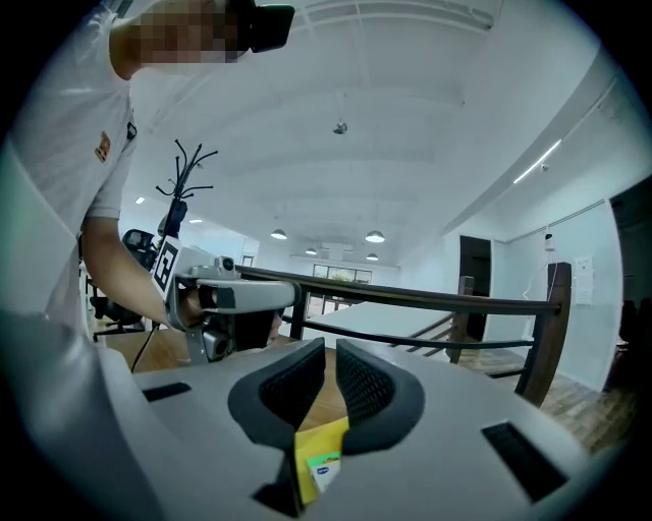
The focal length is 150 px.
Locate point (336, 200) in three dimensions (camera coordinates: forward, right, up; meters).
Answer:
(4.870, 0.290, 2.049)

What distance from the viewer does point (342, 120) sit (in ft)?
7.291

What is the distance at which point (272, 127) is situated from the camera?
2469 millimetres

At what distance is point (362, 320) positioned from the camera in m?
2.295

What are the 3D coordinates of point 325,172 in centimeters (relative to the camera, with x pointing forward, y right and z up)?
(367.9, -6.3, 236.4)

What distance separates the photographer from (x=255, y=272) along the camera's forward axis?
852 millimetres

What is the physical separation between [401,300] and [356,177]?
3.895 metres

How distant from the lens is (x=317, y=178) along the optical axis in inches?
154.67

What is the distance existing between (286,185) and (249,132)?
191.9 cm

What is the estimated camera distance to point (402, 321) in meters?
2.188

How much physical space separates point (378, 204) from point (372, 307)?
356.2 cm

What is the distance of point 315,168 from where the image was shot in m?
3.566

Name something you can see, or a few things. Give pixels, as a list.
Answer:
- green-white label (318, 462)

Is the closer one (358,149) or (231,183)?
(358,149)

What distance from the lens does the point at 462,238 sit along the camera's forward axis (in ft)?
9.747

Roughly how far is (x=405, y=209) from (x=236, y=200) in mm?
6047

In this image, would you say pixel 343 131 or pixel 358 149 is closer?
pixel 343 131
